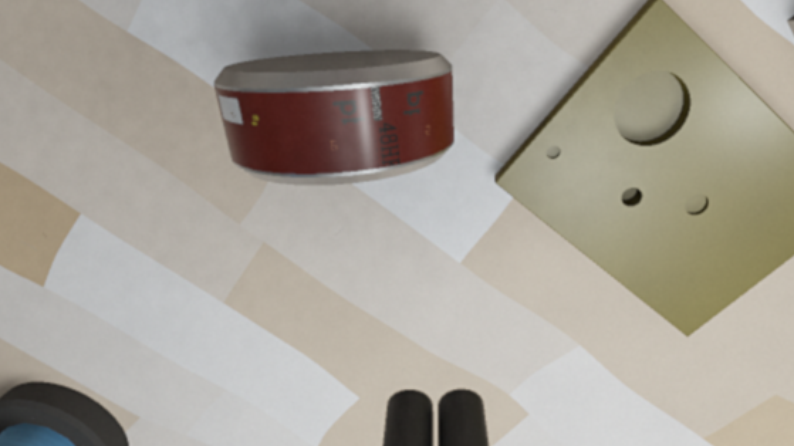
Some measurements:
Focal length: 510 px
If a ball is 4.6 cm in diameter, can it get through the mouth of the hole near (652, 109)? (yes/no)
no

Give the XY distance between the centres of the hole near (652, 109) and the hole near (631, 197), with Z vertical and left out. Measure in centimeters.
3.9

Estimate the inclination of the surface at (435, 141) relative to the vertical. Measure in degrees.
29

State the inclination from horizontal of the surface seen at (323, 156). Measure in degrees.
4

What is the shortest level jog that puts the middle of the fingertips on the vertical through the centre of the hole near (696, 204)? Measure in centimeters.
10.9

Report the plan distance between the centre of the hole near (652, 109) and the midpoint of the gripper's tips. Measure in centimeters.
9.9

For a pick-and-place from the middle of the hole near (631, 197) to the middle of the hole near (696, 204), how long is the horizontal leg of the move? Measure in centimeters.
2.9

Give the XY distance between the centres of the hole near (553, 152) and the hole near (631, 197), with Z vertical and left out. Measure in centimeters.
4.2

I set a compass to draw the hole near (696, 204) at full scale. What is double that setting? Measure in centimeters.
1.0

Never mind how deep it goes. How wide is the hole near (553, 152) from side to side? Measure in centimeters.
0.6

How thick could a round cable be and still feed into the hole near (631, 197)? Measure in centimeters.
0.9

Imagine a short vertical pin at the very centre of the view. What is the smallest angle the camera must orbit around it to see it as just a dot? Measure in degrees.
24

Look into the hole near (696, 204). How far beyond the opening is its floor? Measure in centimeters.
0.3

